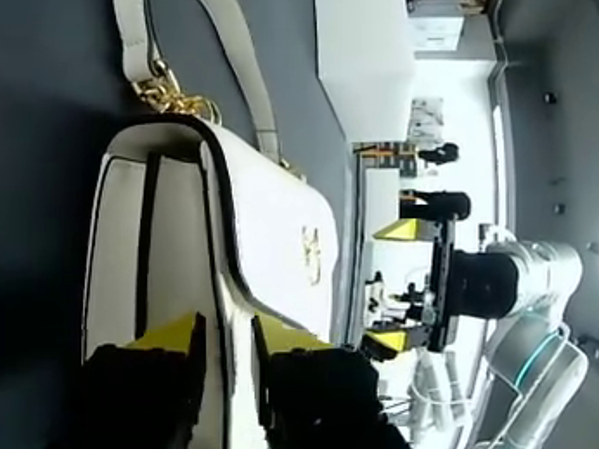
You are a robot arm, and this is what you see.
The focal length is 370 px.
Operator: I need the actual distance from the handle seen at (231, 25) to the point at (456, 13), not the on-screen one. Round it. Tell me briefly.
Robot: About 459 centimeters apart.
Operator: How far off is the handle seen at (231, 25) from whoever took this picture? Round it. Tell me briefly.
Robot: Maybe 21 centimeters.
Operator: is the point at (412, 7) behind the point at (428, 408) depth-wise
Reply YES or NO.
Robot: YES
Operator: quick check: the point at (25, 33) or the point at (456, 13) closer to cam? Answer in a sentence.
Robot: The point at (25, 33) is closer to the camera.
Operator: In this picture, how far from the camera is the point at (485, 186)? Round it. Tell me briefly.
Robot: About 492 centimeters from the camera.
Operator: Distance of the point at (425, 420) from the lens? Round it. Tell me briefly.
Robot: Somewhere near 153 centimeters.
Operator: Range to the point at (326, 87)? Round it. Tell me briefly.
Robot: 54 centimeters from the camera.
Operator: Distance from the point at (425, 420) to the point at (25, 33)? Round it. Tell me briefly.
Robot: Around 191 centimeters.
